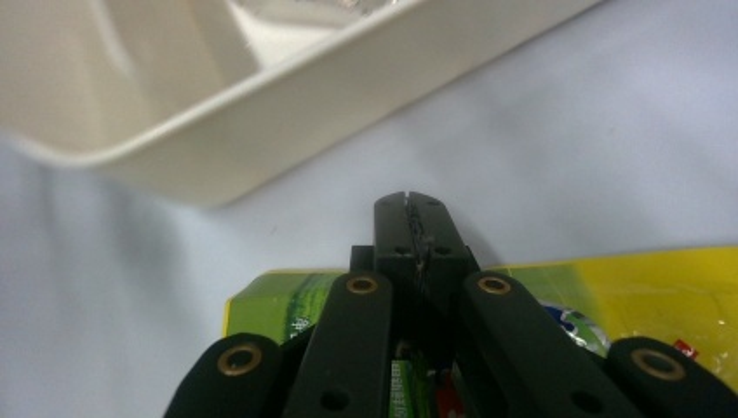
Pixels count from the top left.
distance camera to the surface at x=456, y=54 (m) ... 0.111
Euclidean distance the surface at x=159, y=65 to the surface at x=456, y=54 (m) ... 0.118
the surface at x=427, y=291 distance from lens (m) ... 0.076
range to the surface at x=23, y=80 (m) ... 0.176
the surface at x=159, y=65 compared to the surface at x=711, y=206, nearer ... surface at x=711, y=206
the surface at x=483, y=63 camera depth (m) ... 0.126
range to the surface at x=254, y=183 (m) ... 0.123
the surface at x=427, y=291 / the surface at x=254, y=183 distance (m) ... 0.072
